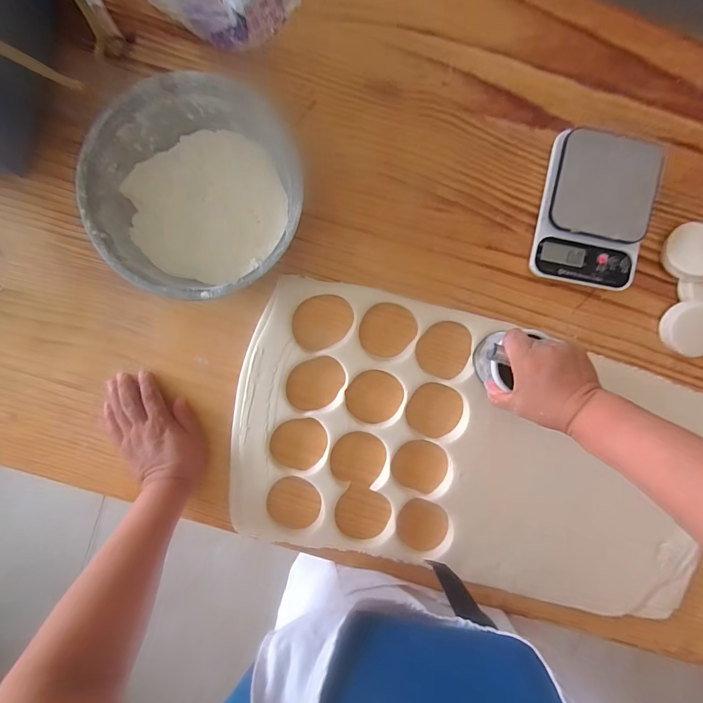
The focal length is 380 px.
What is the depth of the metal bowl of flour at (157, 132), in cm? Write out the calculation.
Edges: (191, 72), (191, 301)
True span ≈ 27.0 cm
Apparent span = 301 - 72 = 229 px
Distance from the camera = focal length · true span / apparent span = 380 · 27.0 / 229 = 44.8 cm
